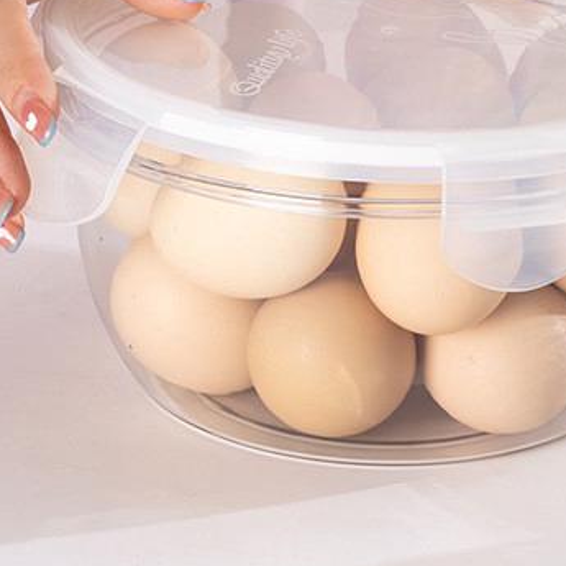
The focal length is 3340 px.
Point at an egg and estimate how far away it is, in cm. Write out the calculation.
Position in the image: (245, 232)
Endpoints: (151, 223), (342, 240)
Size in pixels = sqrt((342 - 151)**2 + (240 - 223)**2) = 192 px
Physical size ~ 5.1 cm
Distance from the camera = focal length * physical size / size in pixels = 3340 * 5.1 / 192 = 88.7 cm
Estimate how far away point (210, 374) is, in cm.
93.2
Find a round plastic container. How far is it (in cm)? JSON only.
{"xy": [384, 182], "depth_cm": 88.1}
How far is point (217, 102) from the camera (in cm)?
90.4
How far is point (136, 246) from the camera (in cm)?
92.9
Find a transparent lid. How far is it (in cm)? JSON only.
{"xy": [396, 77], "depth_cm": 92.7}
